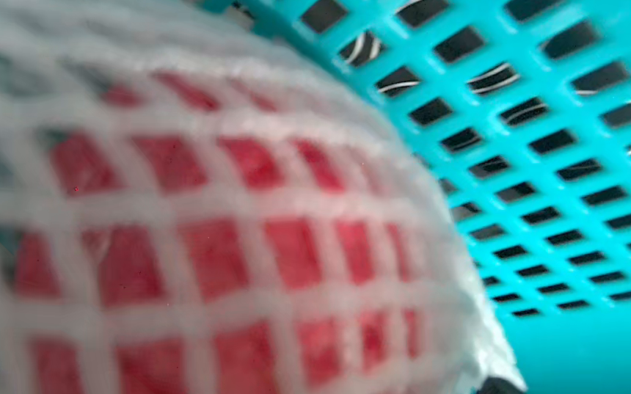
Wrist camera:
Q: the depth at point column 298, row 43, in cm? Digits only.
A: 9.7
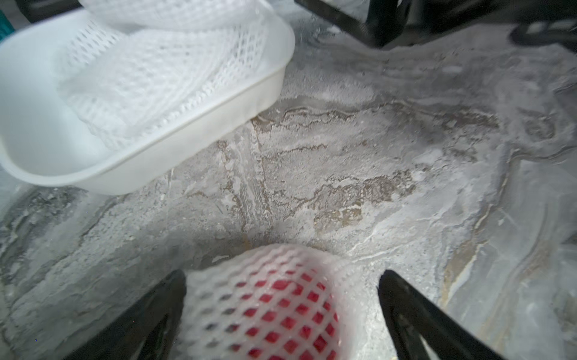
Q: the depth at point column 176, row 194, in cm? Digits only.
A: 19.1
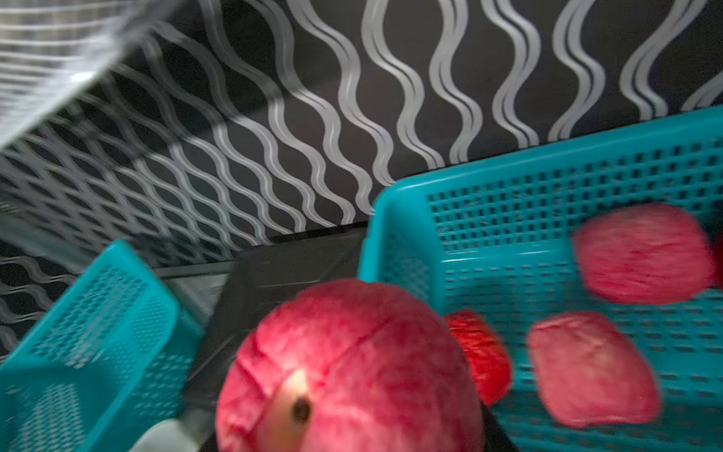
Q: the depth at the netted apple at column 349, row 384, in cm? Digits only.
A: 5.8
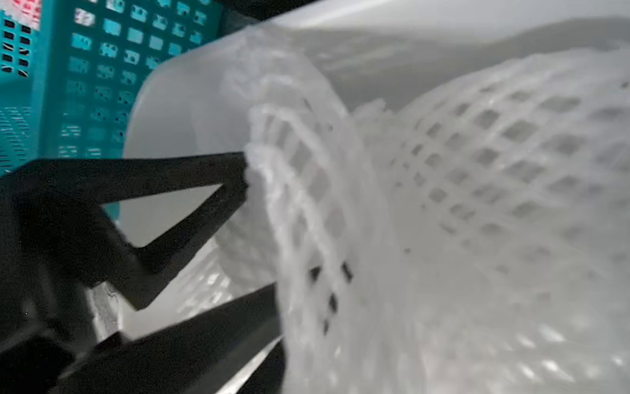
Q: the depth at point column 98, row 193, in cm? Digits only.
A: 12.5
